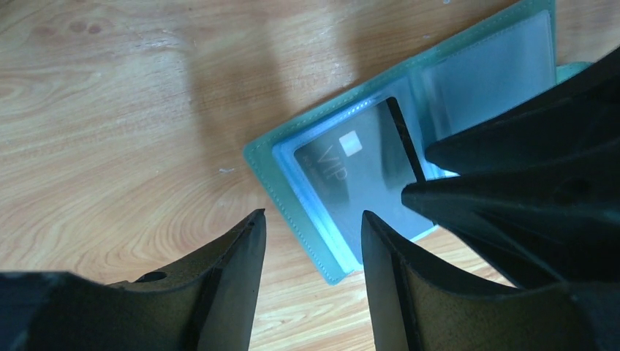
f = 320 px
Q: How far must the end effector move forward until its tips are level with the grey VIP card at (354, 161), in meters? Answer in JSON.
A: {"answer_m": 0.027}
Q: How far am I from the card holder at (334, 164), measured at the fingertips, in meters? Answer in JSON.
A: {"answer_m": 0.029}
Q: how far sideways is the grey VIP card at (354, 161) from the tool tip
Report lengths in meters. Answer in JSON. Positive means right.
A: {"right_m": 0.021}
